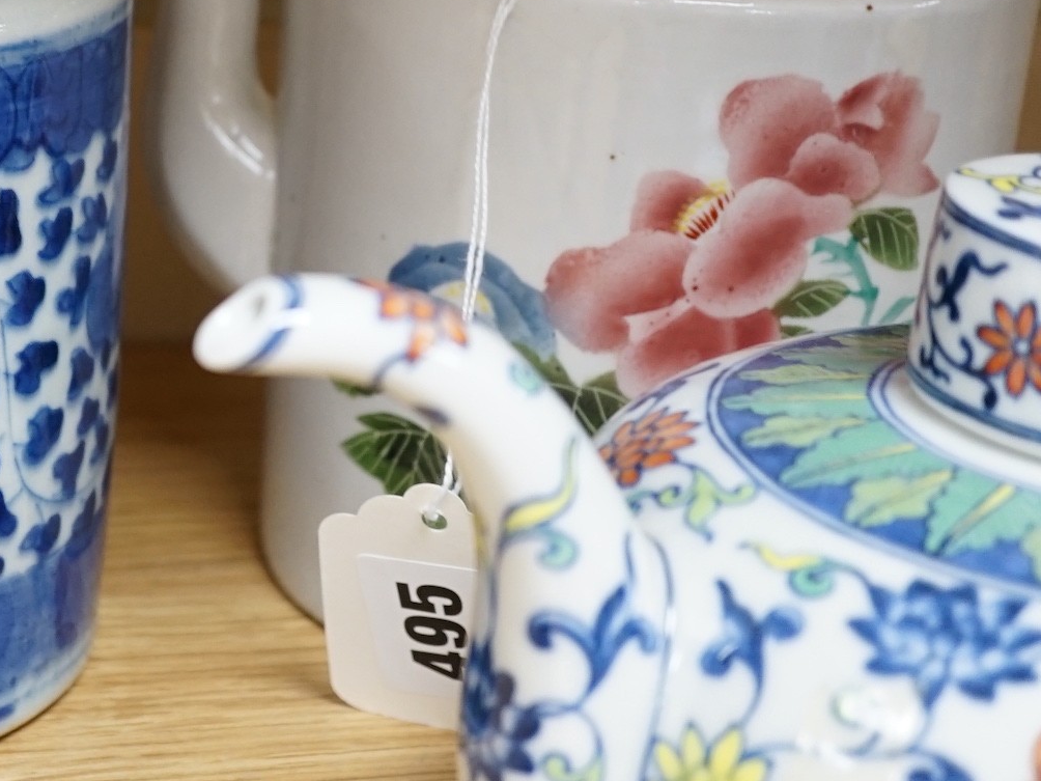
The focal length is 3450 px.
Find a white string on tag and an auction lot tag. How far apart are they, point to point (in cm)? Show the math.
White string on tag: at (497, 37), depth: about 64.1 cm
Auction lot tag: at (400, 604), depth: about 65.2 cm
Difference in the image plane: about 10.8 cm
Depth difference = 65.2 - 64.1 = 1.1 cm
Straight-line distance = sqrt(difference in the image plane^2 + depth difference^2) = sqrt(10.8^2 + 1.1^2) = 10.9 cm
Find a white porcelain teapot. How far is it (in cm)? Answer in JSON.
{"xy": [618, 71], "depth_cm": 63.7}
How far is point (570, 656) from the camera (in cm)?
51.4
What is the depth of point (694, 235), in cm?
64.5
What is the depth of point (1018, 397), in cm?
51.6
